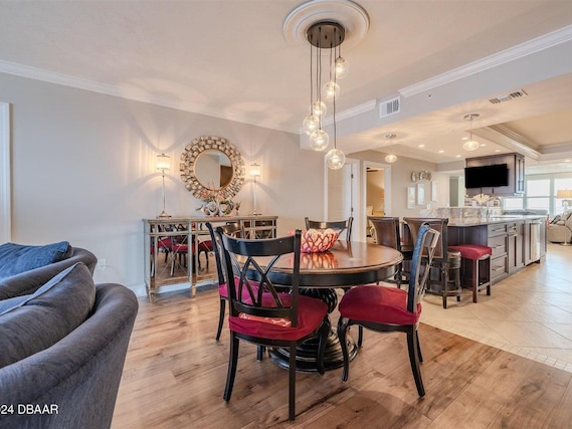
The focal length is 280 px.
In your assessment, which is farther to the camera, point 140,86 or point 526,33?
point 140,86

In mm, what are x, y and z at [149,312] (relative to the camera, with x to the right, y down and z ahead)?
(-1422, 1031, 3033)

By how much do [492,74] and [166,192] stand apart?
3860 millimetres

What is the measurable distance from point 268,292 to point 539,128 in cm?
589

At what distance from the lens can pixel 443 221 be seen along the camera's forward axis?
282 centimetres

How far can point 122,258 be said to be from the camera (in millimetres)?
3530

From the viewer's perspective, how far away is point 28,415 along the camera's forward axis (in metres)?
0.51

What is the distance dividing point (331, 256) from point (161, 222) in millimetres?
2285

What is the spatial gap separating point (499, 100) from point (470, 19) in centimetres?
104

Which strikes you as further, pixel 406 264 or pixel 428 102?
pixel 406 264

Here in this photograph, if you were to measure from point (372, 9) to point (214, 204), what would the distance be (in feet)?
9.27

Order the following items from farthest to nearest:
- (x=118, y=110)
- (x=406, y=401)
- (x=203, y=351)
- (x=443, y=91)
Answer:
(x=118, y=110) → (x=443, y=91) → (x=203, y=351) → (x=406, y=401)

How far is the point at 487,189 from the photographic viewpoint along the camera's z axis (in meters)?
6.49

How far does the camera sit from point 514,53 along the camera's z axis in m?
2.41

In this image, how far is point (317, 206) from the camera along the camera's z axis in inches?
204

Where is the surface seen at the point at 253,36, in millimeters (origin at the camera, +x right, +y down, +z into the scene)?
(-262, -1479, 2368)

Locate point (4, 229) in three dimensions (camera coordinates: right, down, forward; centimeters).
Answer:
(-276, 15, 292)

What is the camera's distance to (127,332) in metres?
0.90

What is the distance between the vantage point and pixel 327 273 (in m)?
1.52

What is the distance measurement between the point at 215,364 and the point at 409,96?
133 inches

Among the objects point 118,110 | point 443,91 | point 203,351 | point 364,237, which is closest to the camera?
point 203,351

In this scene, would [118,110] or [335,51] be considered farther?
[118,110]

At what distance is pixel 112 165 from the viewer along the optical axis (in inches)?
136
